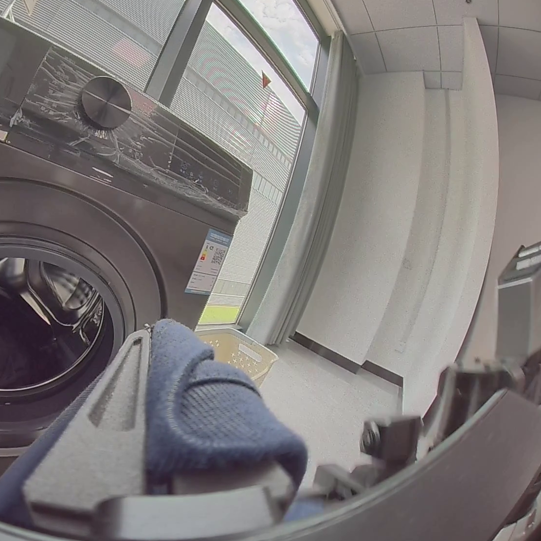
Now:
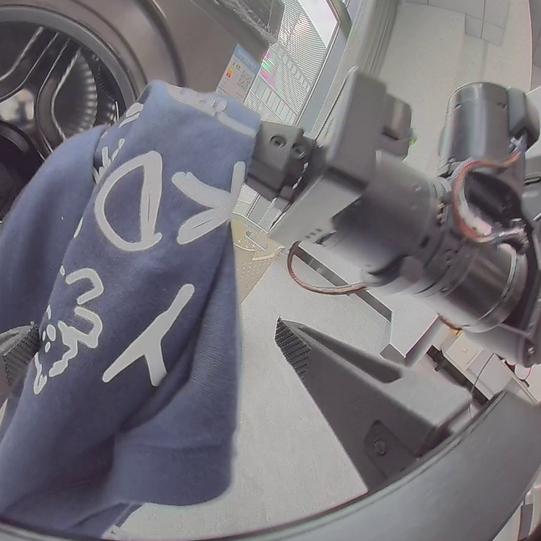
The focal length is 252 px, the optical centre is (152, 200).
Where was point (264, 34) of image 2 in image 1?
[235, 212]
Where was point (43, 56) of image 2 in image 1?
hidden
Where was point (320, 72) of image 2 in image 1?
[295, 162]
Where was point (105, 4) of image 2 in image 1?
[82, 229]
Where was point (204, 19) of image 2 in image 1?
[176, 219]
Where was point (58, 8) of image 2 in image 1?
[39, 241]
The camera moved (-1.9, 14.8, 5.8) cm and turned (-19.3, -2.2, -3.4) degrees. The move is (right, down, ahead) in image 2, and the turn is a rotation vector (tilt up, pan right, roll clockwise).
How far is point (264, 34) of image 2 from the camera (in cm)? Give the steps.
In image 1: (235, 212)
Lens distortion: too large to triangulate
Estimated depth ≈ 32.5 cm
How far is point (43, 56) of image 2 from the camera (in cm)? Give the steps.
In image 1: hidden, so can't triangulate
Estimated depth ≈ 45.6 cm
